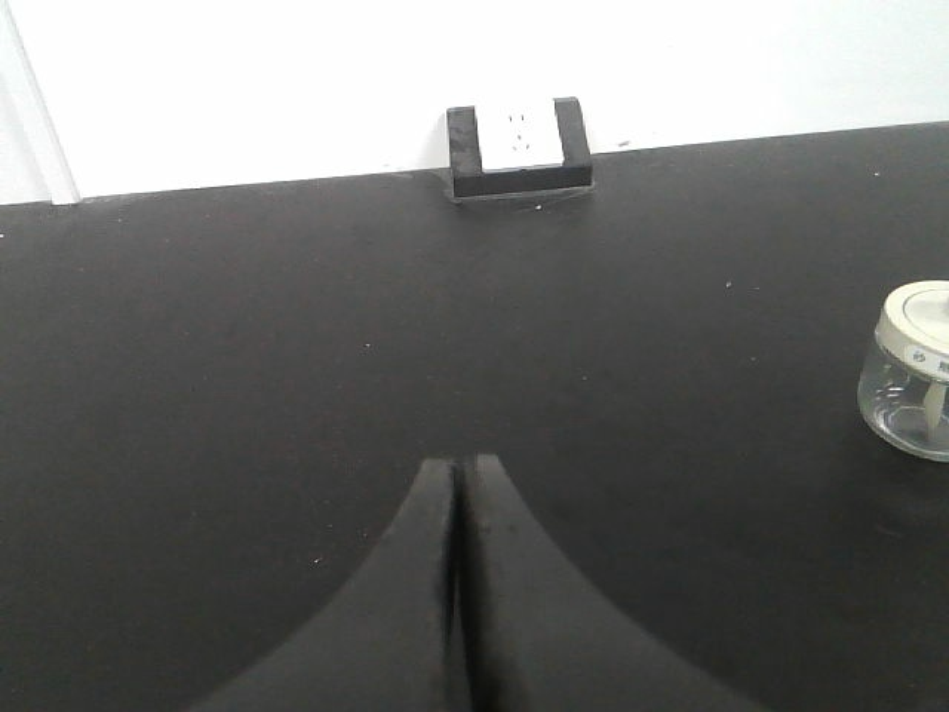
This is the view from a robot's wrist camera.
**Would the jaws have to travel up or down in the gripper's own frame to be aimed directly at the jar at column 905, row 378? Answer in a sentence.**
To aim directly at the jar at column 905, row 378, the end effector must shift, in its own frame, down.

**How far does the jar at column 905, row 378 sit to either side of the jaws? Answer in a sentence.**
The side offset from the fingertips to the jar at column 905, row 378 works out to 24.7 centimeters right.

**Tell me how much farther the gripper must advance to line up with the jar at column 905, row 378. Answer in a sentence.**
The approach-axis offset between the TCP and the jar at column 905, row 378 is 25.7 centimeters.

